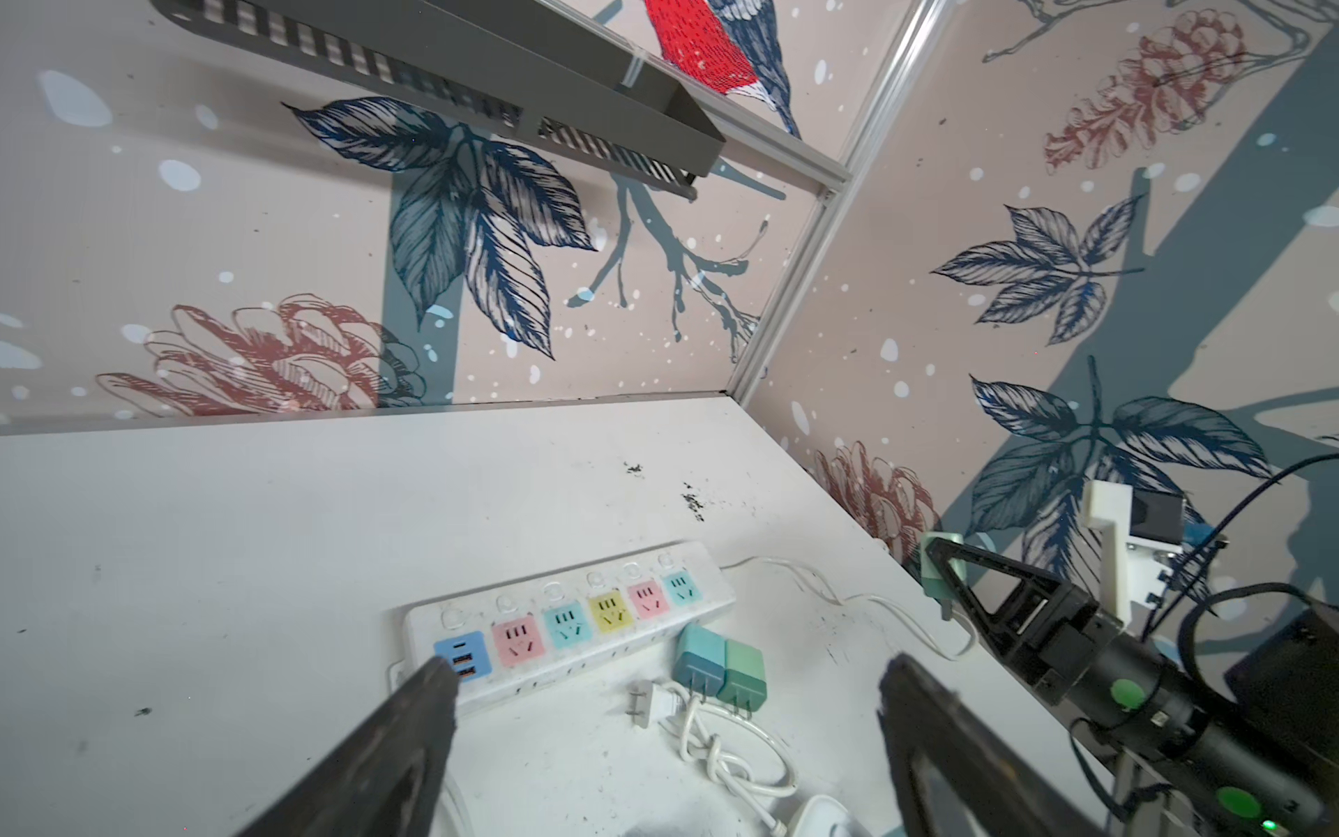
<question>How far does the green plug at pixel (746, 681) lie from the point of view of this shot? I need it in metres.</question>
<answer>Looks like 0.422 m.</answer>
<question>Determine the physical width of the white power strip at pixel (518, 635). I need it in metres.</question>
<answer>About 0.082 m across.</answer>
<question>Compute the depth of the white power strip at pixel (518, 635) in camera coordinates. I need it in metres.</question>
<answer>Depth: 0.371 m.</answer>
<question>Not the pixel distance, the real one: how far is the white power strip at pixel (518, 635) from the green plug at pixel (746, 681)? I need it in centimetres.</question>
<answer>roughly 20.5 cm</answer>
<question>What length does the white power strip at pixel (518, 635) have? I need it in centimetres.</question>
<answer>My estimate is 29.5 cm.</answer>
